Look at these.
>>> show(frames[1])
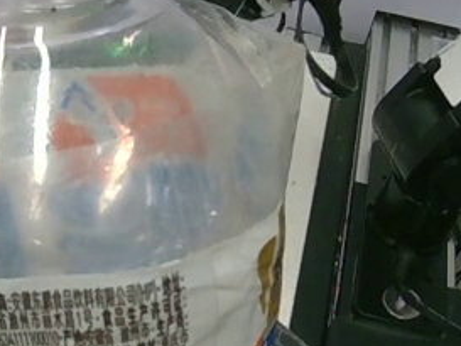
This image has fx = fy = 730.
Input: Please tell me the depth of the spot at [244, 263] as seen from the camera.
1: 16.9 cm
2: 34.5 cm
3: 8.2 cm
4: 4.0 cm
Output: 3: 8.2 cm
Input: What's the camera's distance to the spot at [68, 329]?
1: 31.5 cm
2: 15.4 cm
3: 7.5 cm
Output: 3: 7.5 cm
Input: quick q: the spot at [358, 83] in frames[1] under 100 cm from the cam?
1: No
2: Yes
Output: 2: Yes
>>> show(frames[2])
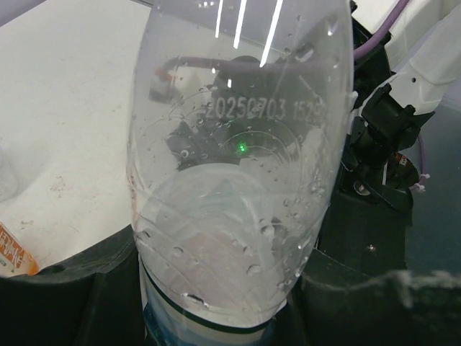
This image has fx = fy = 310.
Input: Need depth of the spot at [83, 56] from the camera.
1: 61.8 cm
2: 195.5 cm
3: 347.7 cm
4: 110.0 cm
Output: 1: 61.8 cm
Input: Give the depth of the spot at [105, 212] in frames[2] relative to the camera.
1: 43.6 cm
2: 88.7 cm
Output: 1: 43.6 cm
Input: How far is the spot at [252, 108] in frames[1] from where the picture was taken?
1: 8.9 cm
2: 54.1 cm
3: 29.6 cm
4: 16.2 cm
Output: 1: 8.9 cm
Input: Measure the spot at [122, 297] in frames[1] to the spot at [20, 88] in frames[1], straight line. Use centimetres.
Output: 2.5 cm
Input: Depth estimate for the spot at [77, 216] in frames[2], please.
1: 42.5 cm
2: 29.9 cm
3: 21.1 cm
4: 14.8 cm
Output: 1: 42.5 cm
